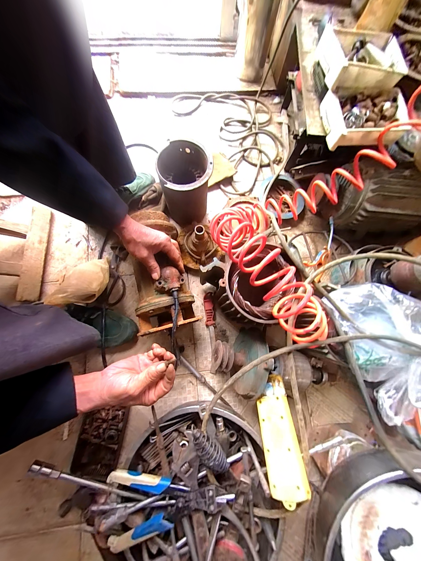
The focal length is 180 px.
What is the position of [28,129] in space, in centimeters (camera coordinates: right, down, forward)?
(-24.2, -20.1, 24.5)

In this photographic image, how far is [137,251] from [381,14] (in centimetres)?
71.1

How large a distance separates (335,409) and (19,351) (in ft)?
2.351

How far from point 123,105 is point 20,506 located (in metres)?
1.261

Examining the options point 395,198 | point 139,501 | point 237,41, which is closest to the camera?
point 139,501

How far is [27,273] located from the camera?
20.51 inches

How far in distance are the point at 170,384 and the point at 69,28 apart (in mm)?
529

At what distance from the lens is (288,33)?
1.763 feet

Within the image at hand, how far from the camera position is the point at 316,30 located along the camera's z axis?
0.471m

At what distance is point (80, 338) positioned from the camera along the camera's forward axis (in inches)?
13.84

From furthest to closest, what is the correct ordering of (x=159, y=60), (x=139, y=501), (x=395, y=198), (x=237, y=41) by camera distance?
(x=159, y=60)
(x=237, y=41)
(x=395, y=198)
(x=139, y=501)

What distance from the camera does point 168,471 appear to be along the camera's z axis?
352 millimetres

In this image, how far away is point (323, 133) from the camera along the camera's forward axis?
16.73 inches

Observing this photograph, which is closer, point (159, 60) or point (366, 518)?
point (366, 518)

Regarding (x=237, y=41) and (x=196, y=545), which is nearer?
(x=196, y=545)

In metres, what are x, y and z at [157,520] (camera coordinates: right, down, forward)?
(-0.093, 0.420, 0.322)

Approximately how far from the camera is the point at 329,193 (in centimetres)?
46.3

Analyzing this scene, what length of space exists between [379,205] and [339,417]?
1.937ft

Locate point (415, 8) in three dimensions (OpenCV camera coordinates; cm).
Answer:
(50.7, -67.4, 45.8)

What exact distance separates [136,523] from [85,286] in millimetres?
461

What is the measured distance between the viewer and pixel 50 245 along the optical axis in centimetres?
57.0

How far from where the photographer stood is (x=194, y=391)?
507mm
